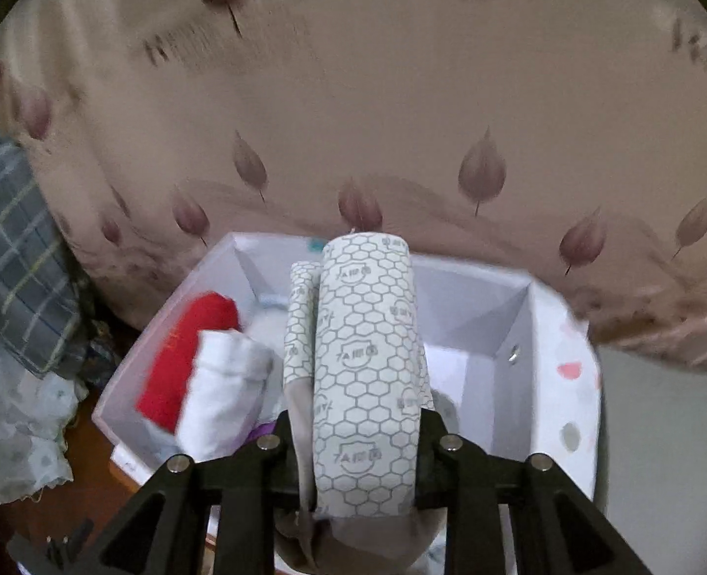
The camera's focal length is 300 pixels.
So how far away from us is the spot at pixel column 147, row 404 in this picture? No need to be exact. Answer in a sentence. The depth is 175 mm.
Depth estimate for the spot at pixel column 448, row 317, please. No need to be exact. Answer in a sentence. The spot at pixel column 448, row 317 sits about 270 mm away.
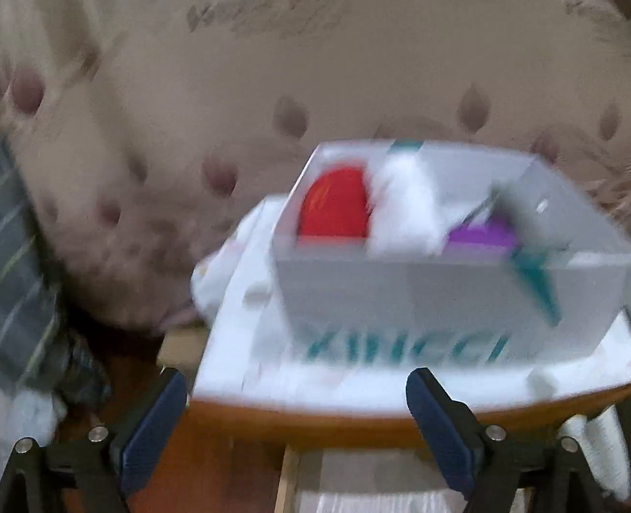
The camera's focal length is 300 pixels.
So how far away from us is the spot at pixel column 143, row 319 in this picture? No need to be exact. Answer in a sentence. The depth is 671 mm.
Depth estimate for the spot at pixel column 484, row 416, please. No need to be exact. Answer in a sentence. The spot at pixel column 484, row 416 sits about 171 mm away.
